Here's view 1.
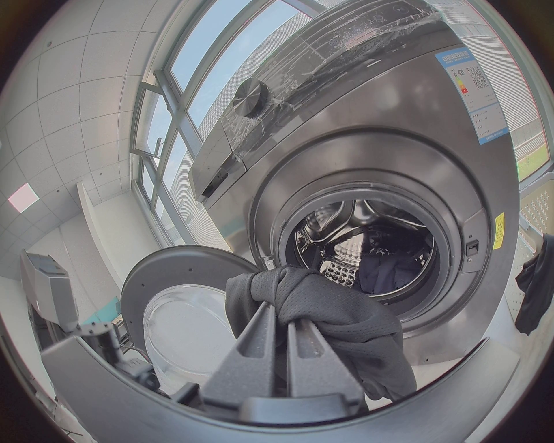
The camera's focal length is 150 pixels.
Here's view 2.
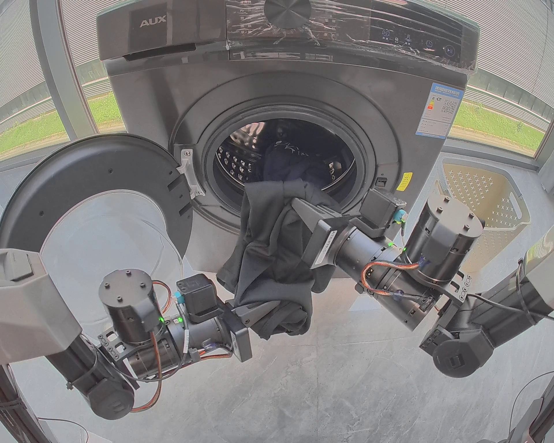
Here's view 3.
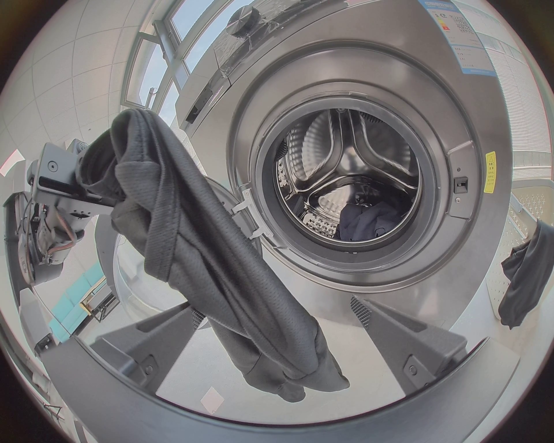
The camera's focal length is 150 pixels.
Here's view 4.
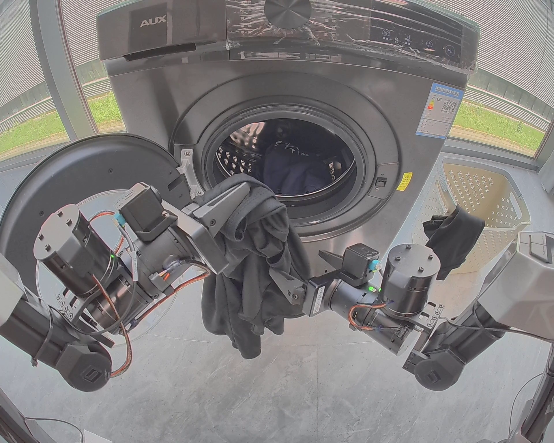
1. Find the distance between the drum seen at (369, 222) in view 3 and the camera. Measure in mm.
338
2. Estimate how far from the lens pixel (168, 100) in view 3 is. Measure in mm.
1238
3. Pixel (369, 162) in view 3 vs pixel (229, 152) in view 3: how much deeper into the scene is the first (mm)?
103
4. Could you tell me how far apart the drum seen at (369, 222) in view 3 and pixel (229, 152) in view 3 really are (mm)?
366
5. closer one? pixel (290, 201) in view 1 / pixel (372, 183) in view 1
pixel (372, 183) in view 1
